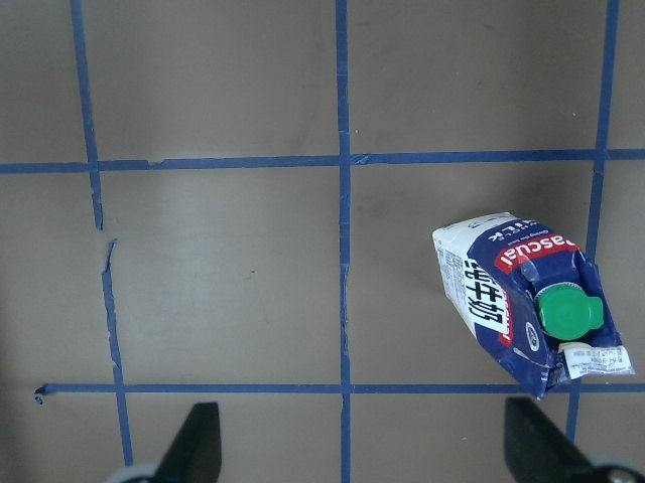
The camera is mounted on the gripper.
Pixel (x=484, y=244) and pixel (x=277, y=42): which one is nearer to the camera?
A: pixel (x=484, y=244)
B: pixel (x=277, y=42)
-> A
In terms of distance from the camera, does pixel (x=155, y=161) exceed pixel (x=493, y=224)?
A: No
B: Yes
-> B
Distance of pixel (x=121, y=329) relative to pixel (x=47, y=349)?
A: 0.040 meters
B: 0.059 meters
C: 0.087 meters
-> C
